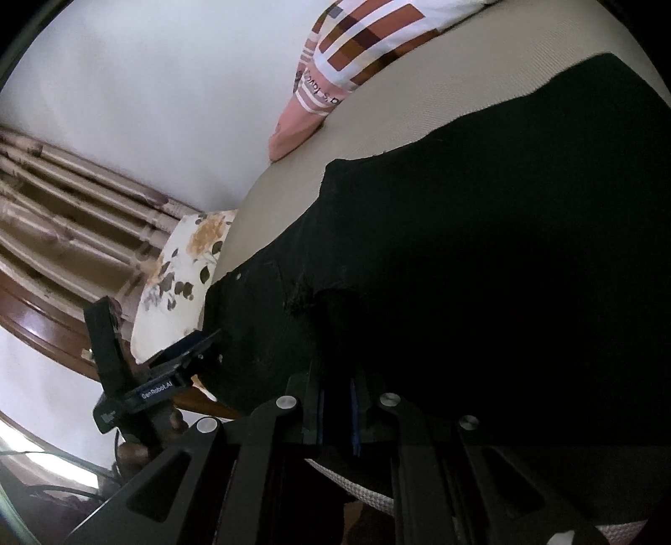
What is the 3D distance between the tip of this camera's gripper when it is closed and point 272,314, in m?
0.13

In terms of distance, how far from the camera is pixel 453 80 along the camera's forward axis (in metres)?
0.17

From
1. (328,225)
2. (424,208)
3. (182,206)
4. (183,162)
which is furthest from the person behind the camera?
(182,206)

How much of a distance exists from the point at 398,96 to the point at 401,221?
20.5 centimetres

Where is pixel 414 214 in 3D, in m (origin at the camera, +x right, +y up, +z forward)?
(0.046, 0.041, 0.142)

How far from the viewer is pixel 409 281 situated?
13.1 cm

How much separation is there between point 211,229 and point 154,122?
49.1 centimetres

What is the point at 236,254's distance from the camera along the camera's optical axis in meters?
0.56

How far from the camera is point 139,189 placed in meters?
0.92

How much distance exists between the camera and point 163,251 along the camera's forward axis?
855 millimetres

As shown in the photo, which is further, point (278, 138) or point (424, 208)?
point (278, 138)

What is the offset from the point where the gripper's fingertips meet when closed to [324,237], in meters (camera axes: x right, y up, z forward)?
(-0.009, 0.075, 0.080)

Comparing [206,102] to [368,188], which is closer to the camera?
[368,188]

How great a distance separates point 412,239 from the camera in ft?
0.45

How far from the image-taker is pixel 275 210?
1.427 feet

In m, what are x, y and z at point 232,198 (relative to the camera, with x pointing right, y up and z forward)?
(-0.456, 0.384, 1.048)

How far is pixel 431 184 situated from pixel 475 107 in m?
0.09

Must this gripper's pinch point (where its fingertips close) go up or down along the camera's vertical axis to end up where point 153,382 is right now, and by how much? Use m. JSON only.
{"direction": "down", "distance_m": 0.042}

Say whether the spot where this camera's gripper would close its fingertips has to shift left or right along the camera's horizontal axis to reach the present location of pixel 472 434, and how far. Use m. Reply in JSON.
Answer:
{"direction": "right", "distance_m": 0.039}

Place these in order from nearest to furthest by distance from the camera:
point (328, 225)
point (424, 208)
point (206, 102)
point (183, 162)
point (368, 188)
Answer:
point (424, 208) < point (368, 188) < point (328, 225) < point (206, 102) < point (183, 162)

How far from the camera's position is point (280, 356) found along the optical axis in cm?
21.3

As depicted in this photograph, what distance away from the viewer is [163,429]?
184 mm

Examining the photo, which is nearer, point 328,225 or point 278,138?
point 328,225

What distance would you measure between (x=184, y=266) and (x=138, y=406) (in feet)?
2.38

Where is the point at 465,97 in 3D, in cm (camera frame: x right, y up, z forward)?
(10.8, 15.4, 15.1)

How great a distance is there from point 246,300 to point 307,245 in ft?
0.36

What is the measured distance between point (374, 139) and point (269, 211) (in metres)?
0.28
